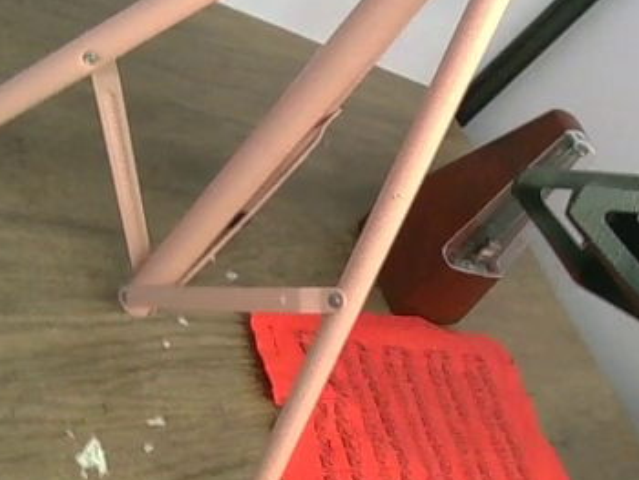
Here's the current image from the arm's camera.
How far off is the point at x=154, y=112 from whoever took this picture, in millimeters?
Around 566 mm.
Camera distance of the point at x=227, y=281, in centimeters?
Around 50.0 cm.
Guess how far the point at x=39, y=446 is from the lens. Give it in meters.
Around 0.348 m.
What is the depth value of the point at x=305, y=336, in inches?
Around 19.7 in.
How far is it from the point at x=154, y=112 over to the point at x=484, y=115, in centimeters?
Around 57.3 cm.
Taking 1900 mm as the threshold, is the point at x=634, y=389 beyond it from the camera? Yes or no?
No.
